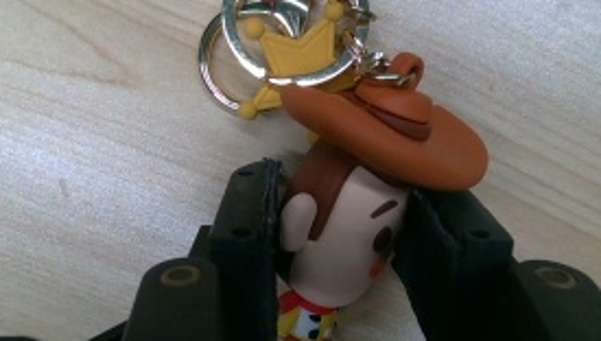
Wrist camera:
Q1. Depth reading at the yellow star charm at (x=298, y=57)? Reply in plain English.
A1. The depth is 8.3 cm.

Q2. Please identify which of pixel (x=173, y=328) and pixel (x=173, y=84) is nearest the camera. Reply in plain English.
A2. It's pixel (x=173, y=328).

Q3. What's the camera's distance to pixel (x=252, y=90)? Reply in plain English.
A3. It's about 10.8 cm away.

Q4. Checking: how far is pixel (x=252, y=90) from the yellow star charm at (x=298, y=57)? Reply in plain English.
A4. Best guess: 2.7 cm.

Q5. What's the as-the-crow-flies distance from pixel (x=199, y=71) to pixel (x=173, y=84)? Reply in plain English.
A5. Roughly 0.7 cm.

